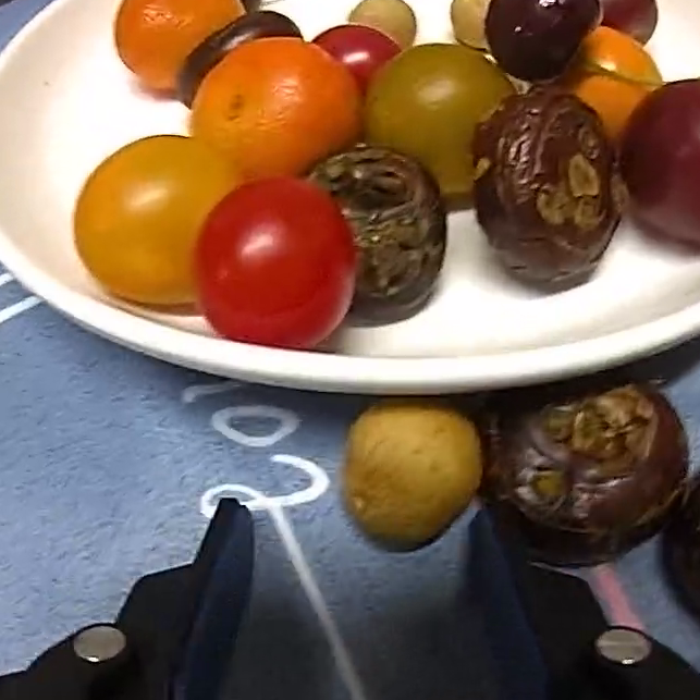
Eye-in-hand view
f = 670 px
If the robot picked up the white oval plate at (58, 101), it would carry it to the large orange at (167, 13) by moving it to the right in the frame.
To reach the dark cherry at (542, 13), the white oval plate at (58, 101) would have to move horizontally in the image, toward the right.
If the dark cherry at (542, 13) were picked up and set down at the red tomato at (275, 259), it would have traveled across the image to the left.
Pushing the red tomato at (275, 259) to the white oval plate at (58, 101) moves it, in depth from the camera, farther
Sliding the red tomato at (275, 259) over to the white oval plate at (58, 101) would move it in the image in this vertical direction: up.
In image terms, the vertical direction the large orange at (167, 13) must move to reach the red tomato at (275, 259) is down.
